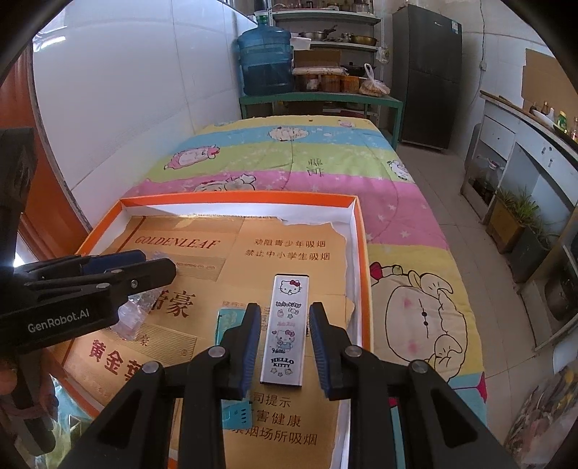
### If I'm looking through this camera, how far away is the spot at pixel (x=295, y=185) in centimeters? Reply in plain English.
It's roughly 27.4 cm from the lens.

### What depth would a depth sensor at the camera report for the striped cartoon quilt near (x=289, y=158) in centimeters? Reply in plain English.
I'd estimate 33.3 cm.

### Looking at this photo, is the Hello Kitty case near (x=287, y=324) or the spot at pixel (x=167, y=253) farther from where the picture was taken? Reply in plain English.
It would be the spot at pixel (x=167, y=253).

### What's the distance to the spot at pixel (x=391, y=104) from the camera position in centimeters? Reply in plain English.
Its depth is about 81.3 cm.

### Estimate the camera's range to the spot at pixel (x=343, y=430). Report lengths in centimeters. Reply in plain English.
It's about 9.8 cm away.

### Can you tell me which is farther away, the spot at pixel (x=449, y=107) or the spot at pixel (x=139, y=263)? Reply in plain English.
I'd go with the spot at pixel (x=449, y=107).

